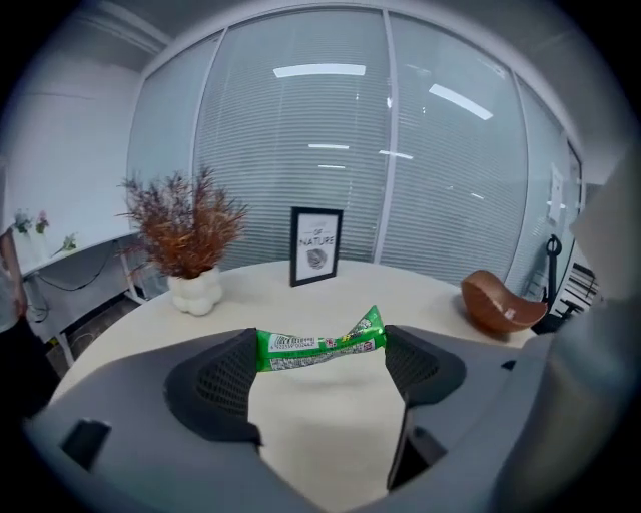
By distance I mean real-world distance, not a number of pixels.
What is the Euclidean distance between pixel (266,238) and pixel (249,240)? roughly 10.3cm
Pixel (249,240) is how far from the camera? roughly 77.0cm
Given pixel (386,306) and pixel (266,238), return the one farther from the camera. pixel (266,238)
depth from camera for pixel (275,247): roughly 77.0cm
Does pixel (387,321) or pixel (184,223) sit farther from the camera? pixel (387,321)
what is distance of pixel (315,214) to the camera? roughly 36.7cm
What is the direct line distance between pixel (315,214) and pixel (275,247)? roughly 46.4cm
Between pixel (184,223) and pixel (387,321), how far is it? roughly 40.2cm
